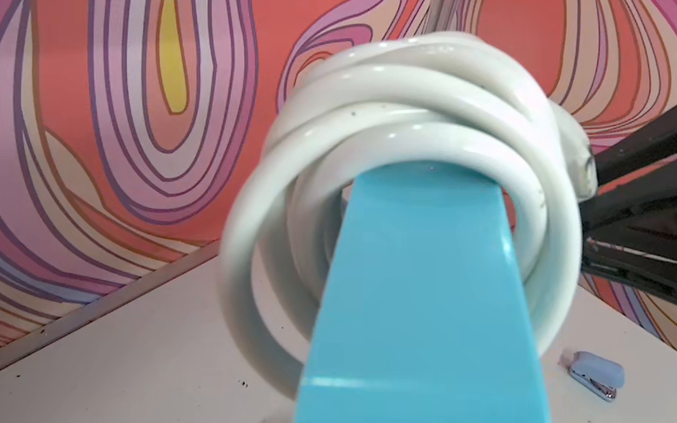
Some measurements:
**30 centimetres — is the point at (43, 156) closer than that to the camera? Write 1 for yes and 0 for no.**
0

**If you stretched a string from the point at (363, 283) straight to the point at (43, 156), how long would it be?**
47.5 centimetres

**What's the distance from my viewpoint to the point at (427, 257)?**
8.3 centimetres

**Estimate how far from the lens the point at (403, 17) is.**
74.1 centimetres

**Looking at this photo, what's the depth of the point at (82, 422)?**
47.7 centimetres

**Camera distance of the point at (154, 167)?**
56.4 centimetres

